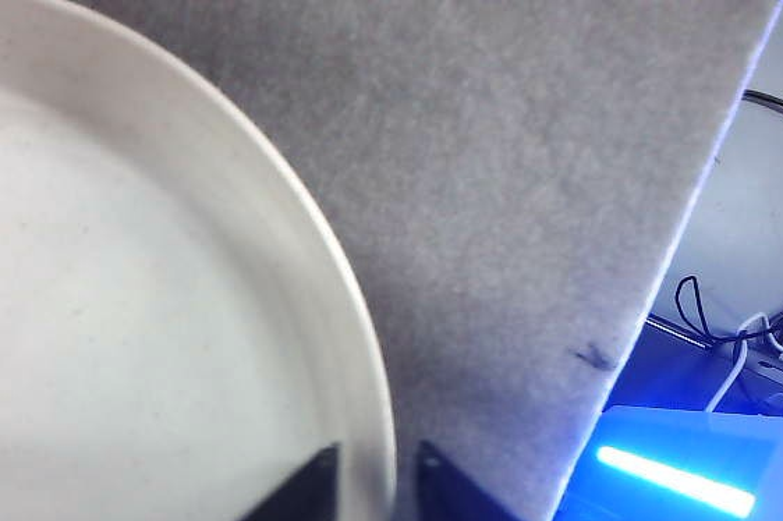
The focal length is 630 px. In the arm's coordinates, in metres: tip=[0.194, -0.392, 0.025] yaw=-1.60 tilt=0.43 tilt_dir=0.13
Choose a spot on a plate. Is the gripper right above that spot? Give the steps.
Plate: pixel (149, 333)
Where the gripper would land: (378, 463)
Error right in the picture: about -0.053 m
Error up in the picture: about 0.028 m
Picture right, in the arm's axes = (cos(yaw), sin(yaw)) = (cos(-1.60), sin(-1.60)) = (-0.029, -1.000)
Picture up, in the arm's axes = (-sin(yaw), cos(yaw)) = (1.000, -0.029)
Move = error right * picture right + error up * picture up = -0.053 * (-0.029, -1.000) + 0.028 * (1.000, -0.029) = (0.030, 0.052) m
New position = tip + move = (0.194, -0.392) + (0.030, 0.052) = (0.224, -0.340) m
Length of the move = sqrt(0.030^2 + 0.052^2) = 0.060 m
Lined up (within 0.02 m)? 0.060 >= 0.02, so no
